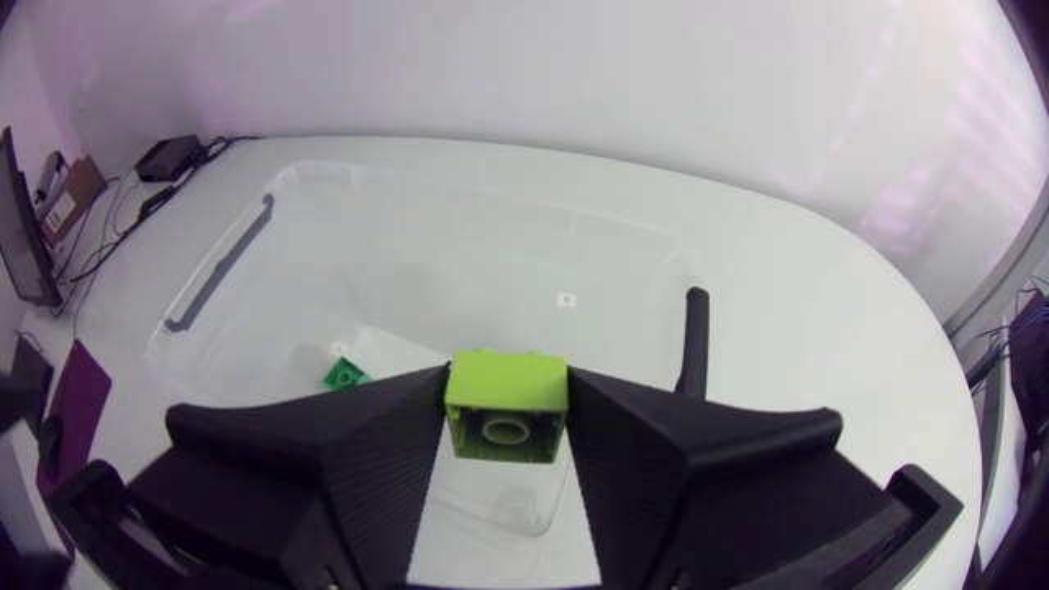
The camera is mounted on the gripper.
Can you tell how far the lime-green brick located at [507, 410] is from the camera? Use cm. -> Roughly 11.4 centimeters.
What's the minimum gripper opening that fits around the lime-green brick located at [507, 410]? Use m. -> Probably around 0.039 meters.
